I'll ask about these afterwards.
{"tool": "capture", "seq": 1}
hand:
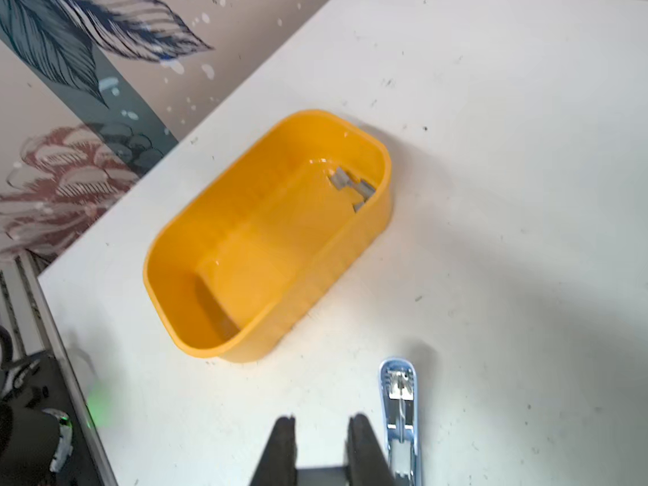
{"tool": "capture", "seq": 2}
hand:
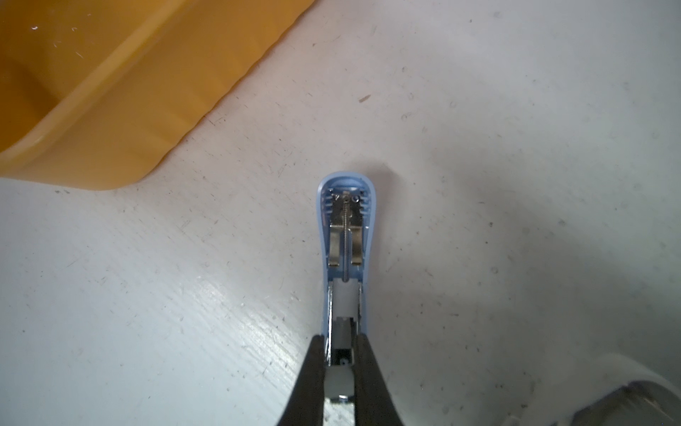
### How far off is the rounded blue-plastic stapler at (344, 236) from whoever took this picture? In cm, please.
12.0 centimetres

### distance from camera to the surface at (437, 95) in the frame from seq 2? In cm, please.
15.5 centimetres

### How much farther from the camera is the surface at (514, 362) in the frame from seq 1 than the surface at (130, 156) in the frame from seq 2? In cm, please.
16.6 centimetres

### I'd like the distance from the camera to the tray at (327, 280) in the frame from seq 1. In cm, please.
35.6 centimetres

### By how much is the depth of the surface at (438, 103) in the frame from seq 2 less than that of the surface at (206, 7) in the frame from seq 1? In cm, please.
43.3 centimetres

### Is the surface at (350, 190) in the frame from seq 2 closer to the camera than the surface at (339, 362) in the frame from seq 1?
yes

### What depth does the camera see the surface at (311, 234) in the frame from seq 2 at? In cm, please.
14.5 centimetres

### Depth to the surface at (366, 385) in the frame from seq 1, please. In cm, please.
32.1 centimetres

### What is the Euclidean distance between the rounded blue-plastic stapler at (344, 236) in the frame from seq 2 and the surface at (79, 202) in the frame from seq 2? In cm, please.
17.5 centimetres

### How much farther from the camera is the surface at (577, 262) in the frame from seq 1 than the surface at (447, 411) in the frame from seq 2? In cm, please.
18.4 centimetres

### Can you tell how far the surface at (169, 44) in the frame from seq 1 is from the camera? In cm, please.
57.6 centimetres

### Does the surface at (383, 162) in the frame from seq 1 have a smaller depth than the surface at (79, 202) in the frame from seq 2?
no

